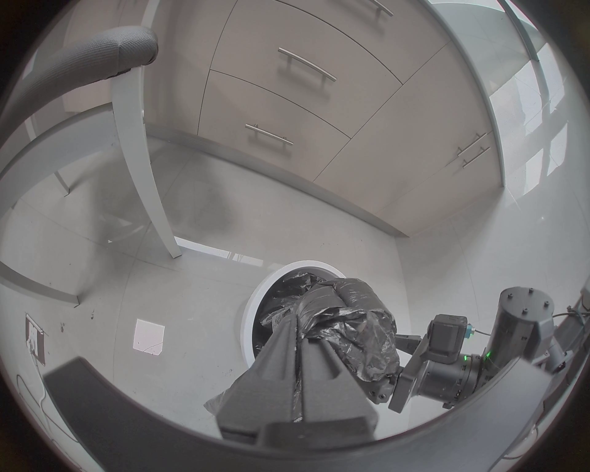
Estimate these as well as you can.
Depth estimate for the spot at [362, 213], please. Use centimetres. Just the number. 83.4
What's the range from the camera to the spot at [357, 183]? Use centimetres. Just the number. 58.8
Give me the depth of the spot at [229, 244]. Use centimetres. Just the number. 45.7
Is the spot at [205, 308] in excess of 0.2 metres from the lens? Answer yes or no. yes
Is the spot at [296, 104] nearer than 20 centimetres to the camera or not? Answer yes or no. no
